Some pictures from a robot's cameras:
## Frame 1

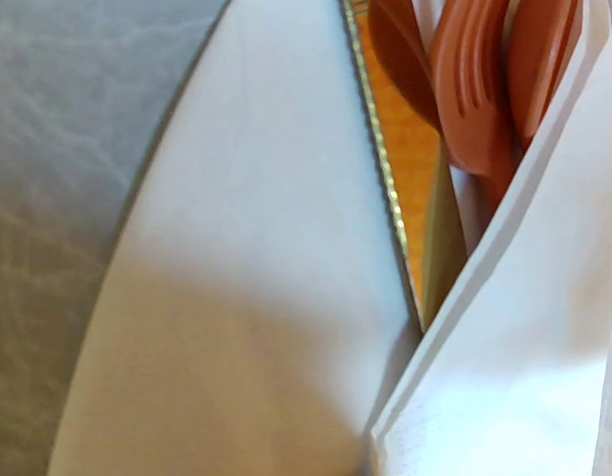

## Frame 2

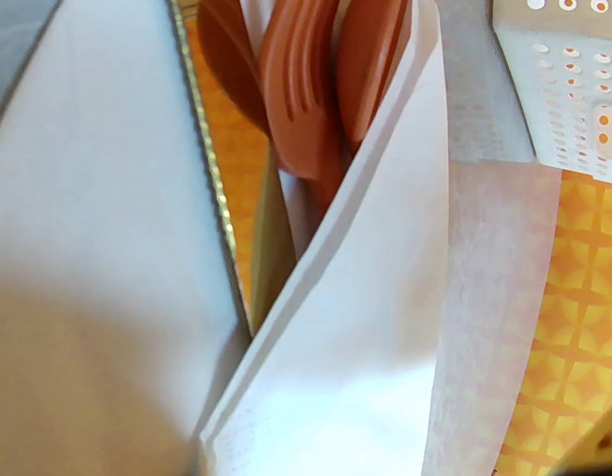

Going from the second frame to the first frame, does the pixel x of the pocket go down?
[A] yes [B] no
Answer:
B
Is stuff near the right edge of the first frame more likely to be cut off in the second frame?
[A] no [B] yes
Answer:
A
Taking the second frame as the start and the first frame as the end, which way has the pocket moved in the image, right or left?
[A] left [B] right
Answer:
B
